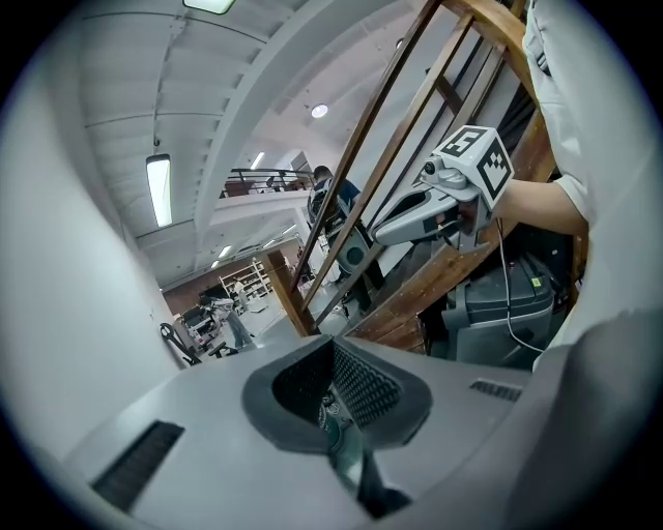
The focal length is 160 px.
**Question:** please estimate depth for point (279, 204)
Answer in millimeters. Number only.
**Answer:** 3774

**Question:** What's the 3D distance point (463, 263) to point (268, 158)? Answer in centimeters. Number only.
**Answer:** 645.4

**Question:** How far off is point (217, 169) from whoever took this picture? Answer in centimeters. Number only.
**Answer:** 130.9

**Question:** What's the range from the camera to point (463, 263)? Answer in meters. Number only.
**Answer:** 0.640

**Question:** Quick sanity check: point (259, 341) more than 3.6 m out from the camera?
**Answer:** No

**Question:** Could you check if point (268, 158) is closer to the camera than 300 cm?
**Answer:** No

